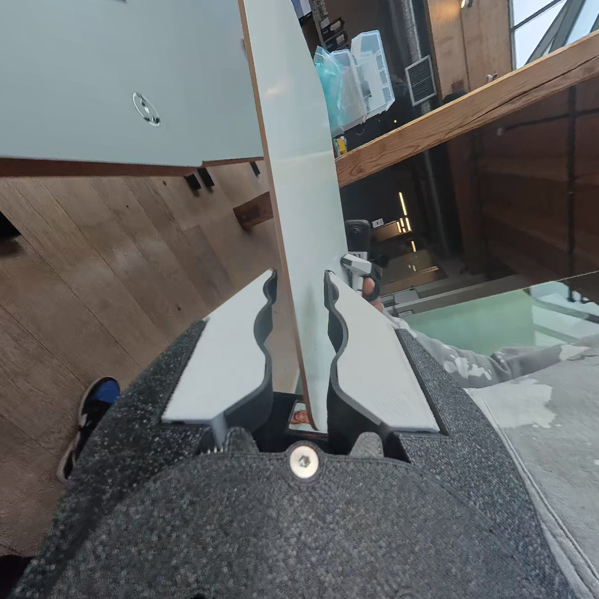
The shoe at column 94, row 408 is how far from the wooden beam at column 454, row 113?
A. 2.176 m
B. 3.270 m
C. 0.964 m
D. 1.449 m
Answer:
A
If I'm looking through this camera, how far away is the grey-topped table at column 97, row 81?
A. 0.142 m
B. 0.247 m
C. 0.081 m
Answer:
B
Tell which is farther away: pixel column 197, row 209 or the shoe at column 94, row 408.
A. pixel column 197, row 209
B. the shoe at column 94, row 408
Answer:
A
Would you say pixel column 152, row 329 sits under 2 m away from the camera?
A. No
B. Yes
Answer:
B
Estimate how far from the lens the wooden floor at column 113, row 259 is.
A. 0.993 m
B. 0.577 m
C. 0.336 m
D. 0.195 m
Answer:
A
